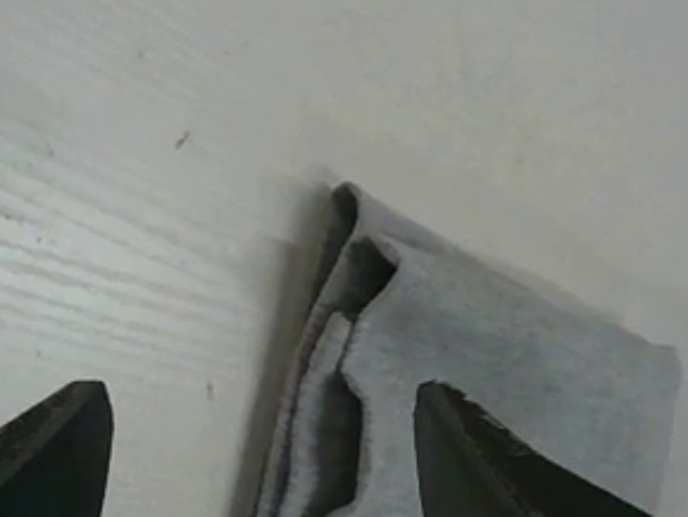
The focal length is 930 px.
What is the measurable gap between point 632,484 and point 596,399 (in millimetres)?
48

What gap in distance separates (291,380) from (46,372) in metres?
0.07

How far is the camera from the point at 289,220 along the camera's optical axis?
260mm

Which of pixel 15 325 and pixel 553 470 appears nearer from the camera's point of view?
pixel 553 470

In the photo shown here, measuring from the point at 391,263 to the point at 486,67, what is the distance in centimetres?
10.1

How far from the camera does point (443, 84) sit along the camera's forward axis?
31.0 centimetres

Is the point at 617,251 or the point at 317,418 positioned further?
the point at 617,251

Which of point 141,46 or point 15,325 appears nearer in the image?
point 15,325

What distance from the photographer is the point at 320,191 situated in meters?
0.27

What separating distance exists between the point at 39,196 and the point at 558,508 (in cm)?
15.1

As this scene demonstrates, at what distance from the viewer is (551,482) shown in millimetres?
98

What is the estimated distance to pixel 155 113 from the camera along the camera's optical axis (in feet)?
0.75

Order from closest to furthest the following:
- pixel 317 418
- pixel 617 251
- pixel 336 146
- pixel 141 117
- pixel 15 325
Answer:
pixel 15 325
pixel 141 117
pixel 317 418
pixel 336 146
pixel 617 251

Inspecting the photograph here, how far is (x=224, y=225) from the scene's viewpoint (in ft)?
0.80

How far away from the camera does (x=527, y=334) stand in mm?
291

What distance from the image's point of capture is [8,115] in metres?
0.20

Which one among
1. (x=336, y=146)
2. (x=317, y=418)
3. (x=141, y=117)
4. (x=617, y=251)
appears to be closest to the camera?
(x=141, y=117)

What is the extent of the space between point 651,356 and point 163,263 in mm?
204

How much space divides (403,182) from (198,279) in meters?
0.09

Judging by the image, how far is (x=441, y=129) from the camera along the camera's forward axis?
309mm

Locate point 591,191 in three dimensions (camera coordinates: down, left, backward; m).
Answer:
(-0.026, -0.098, -0.376)

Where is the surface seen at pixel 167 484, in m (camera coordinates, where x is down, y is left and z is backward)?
(0.057, 0.044, -0.229)

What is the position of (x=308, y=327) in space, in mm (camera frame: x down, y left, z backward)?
(19, 10, -258)
